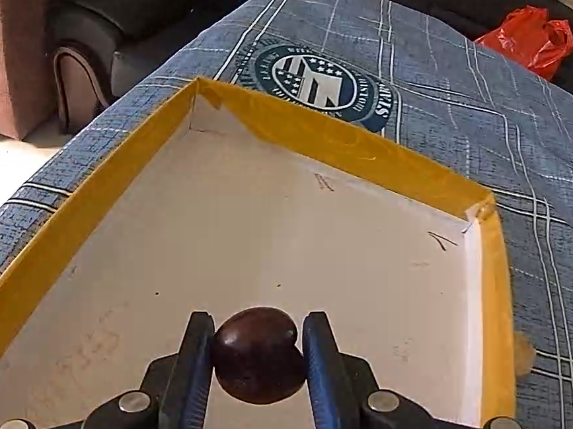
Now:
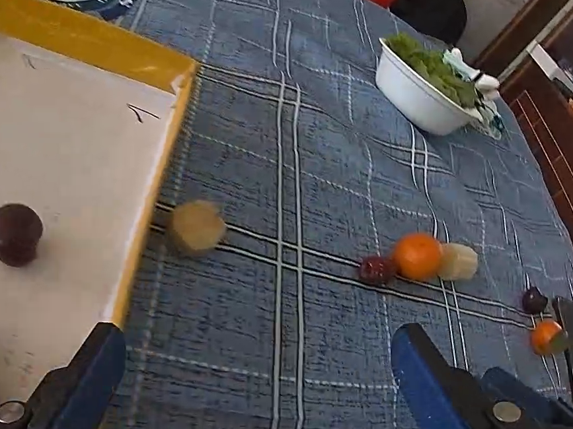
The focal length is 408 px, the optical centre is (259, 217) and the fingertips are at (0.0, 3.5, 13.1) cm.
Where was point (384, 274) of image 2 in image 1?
out of view
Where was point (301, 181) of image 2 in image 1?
[562, 296]
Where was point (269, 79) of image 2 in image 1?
[523, 194]
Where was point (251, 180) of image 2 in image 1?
[532, 301]
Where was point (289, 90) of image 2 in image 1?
[539, 204]
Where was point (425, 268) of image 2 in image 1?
out of view
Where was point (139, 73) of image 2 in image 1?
[435, 199]
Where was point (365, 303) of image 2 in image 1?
out of view
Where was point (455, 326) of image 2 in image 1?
out of view
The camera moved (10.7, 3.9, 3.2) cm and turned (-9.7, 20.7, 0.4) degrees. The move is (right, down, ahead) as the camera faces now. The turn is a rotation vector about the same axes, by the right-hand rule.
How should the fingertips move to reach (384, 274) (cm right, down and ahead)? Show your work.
Match in image 1: out of view, so can't triangulate
Estimated depth ≈ 26.8 cm
Right of the camera ≈ 8.5 cm
Down from the camera ≈ 3.9 cm
Offset = (right, down, depth) - fingertips = (8.5, 3.9, 26.8) - (0.0, 3.5, 13.1) = (8.5, 0.4, 13.7) cm
Is that point where the fingertips would close? no
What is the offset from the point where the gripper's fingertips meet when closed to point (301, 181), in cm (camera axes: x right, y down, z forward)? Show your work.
Match in image 1: (562, 296)
Lens distortion: too large to triangulate
Estimated depth ≈ 30.5 cm
Right of the camera = (x - centre x) * depth / focal length = (301 - 259) * 30.5 / 408 = 3.1 cm
Down from the camera = (y - centre y) * depth / focal length = (181 - 217) * 30.5 / 408 = -2.7 cm
Offset = (right, down, depth) - fingertips = (3.1, -2.7, 30.5) - (0.0, 3.5, 13.1) = (3.1, -6.2, 17.4) cm
Is that point where the fingertips would close? no
